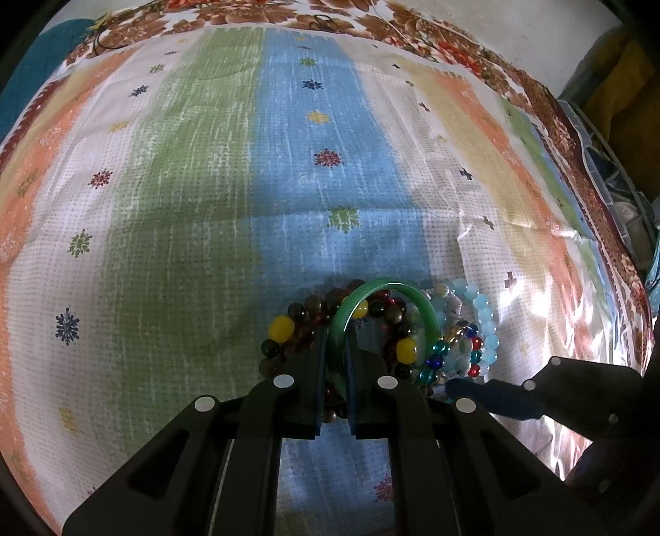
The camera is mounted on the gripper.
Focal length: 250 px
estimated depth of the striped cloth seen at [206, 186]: 146mm
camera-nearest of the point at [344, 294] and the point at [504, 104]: The point at [344, 294]
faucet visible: 0
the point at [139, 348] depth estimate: 102mm
